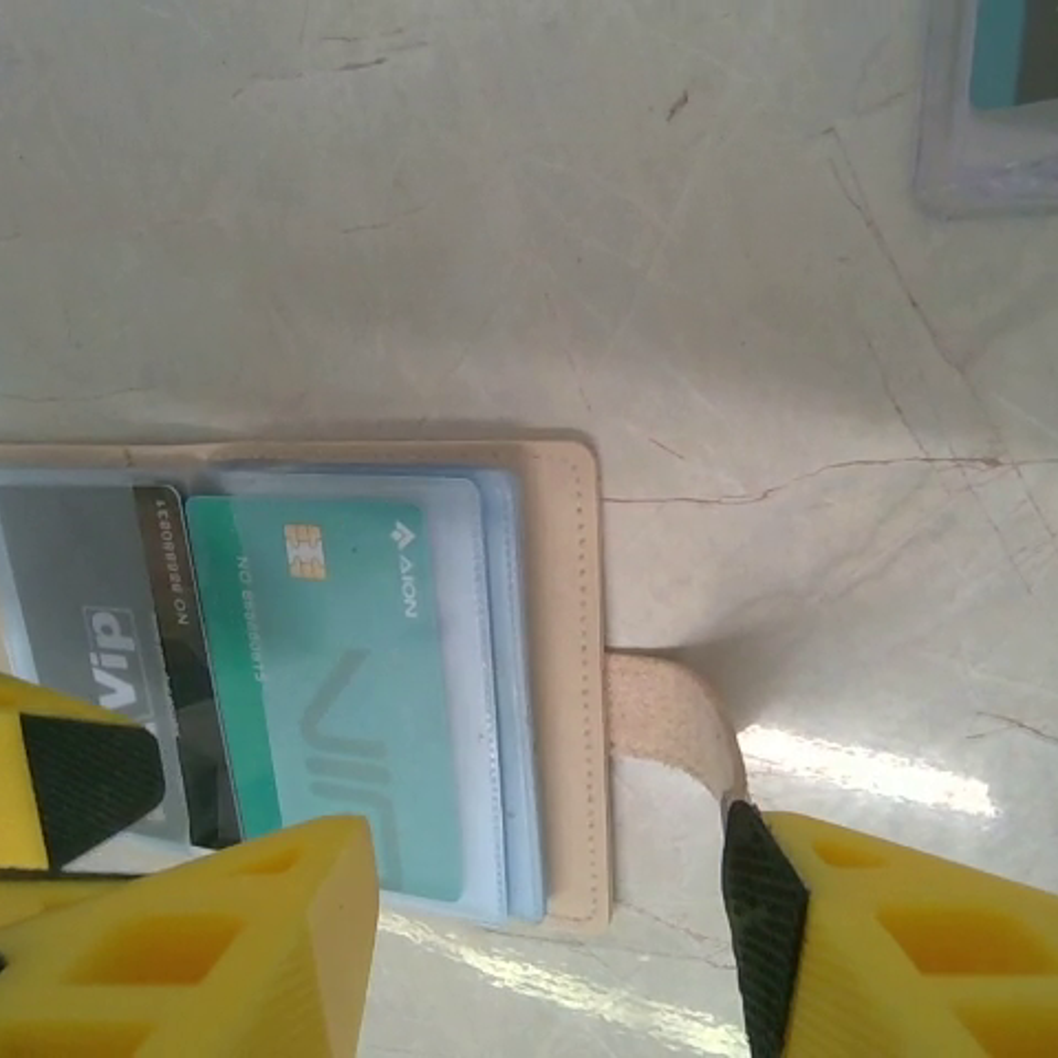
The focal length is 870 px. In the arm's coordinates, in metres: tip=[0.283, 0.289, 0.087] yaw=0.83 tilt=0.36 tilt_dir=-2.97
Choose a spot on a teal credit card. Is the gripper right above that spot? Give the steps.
Teal credit card: at (333, 684)
Where the gripper would land: (666, 626)
Gap right in the picture ≈ -0.065 m
Gap up in the picture ≈ -0.015 m
Picture right, in the arm's axes = (cos(yaw), sin(yaw)) = (cos(0.83), sin(0.83)) = (0.675, 0.738)
Picture up, in the arm's axes = (-sin(yaw), cos(yaw)) = (-0.738, 0.675)
Move = gap right * picture right + gap up * picture up = -0.065 * (0.675, 0.738) + (-0.015) * (-0.738, 0.675) = (-0.033, -0.058) m
Target = tip + move = (0.283, 0.289) + (-0.033, -0.058) = (0.250, 0.231) m
Distance to move = sqrt((-0.033)^2 + (-0.058)^2) = 0.067 m
Lined up (within 0.02 m)? 0.067 >= 0.02, so no
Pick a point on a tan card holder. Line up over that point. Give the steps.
Tan card holder: at (563, 662)
Where the gripper would land: (666, 626)
Gap right in the picture ≈ -0.020 m
Gap up in the picture ≈ -0.010 m
Picture right, in the arm's axes = (cos(yaw), sin(yaw)) = (cos(0.83), sin(0.83)) = (0.675, 0.738)
Picture up, in the arm's axes = (-sin(yaw), cos(yaw)) = (-0.738, 0.675)
Move = gap right * picture right + gap up * picture up = -0.020 * (0.675, 0.738) + (-0.010) * (-0.738, 0.675) = (-0.006, -0.022) m
Target = tip + move = (0.283, 0.289) + (-0.006, -0.022) = (0.277, 0.267) m
Distance to move = sqrt((-0.006)^2 + (-0.022)^2) = 0.023 m
Lined up to begin with (within 0.02 m)? 0.023 >= 0.02, so no
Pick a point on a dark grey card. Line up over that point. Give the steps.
Dark grey card: at (93, 662)
Where the gripper would land: (666, 626)
Gap right in the picture ≈ -0.129 m
Gap up in the picture ≈ -0.018 m
Picture right, in the arm's axes = (cos(yaw), sin(yaw)) = (cos(0.83), sin(0.83)) = (0.675, 0.738)
Picture up, in the arm's axes = (-sin(yaw), cos(yaw)) = (-0.738, 0.675)
Move = gap right * picture right + gap up * picture up = -0.129 * (0.675, 0.738) + (-0.018) * (-0.738, 0.675) = (-0.074, -0.107) m
Target = tip + move = (0.283, 0.289) + (-0.074, -0.107) = (0.209, 0.182) m
Distance to move = sqrt((-0.074)^2 + (-0.107)^2) = 0.130 m
Lined up to begin with (within 0.02 m)? 0.130 >= 0.02, so no
